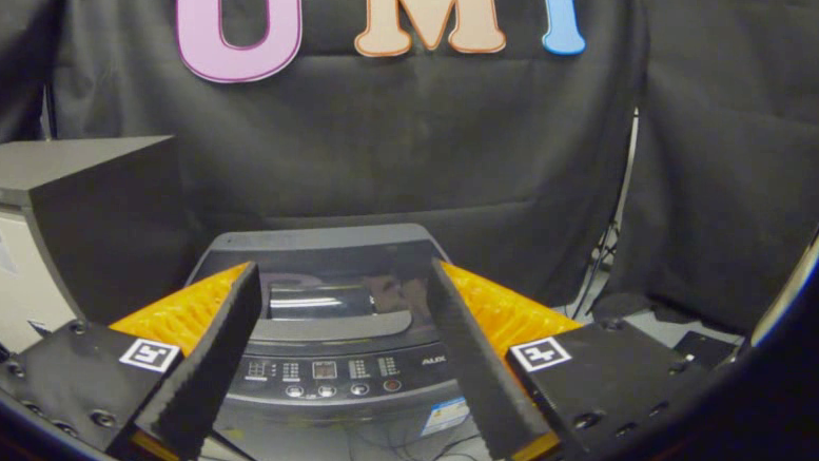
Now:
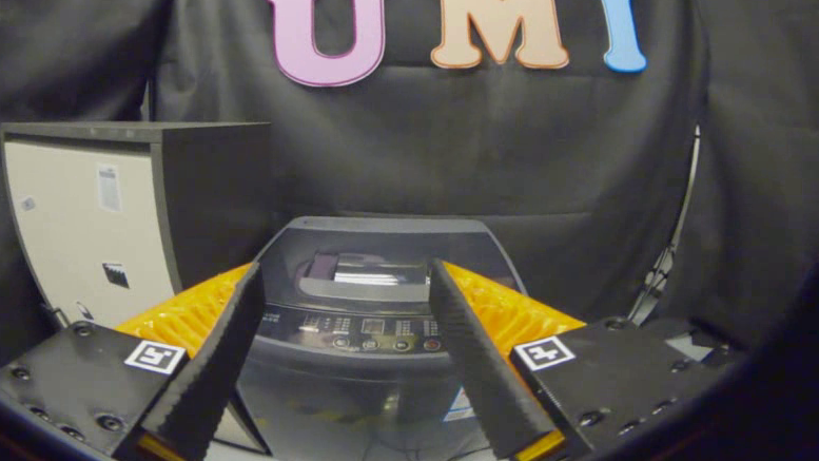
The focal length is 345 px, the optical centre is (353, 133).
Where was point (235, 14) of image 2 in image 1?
[135, 4]
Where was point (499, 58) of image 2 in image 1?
[430, 44]
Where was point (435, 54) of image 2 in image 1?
[360, 41]
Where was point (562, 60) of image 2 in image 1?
[498, 44]
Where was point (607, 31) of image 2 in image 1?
[546, 12]
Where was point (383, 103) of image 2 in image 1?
[302, 97]
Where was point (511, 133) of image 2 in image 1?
[445, 124]
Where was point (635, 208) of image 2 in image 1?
[578, 192]
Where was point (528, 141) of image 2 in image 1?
[463, 132]
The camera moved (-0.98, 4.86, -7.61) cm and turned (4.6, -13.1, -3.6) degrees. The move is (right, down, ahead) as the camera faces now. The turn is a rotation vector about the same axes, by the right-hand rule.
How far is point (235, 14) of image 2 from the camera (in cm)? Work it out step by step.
Match in image 1: (135, 4)
Lens distortion: too large to triangulate
Estimated depth ~ 78.7 cm
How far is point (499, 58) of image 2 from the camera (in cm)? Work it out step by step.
Match in image 1: (430, 44)
Lens distortion: too large to triangulate
Estimated depth ~ 68.5 cm
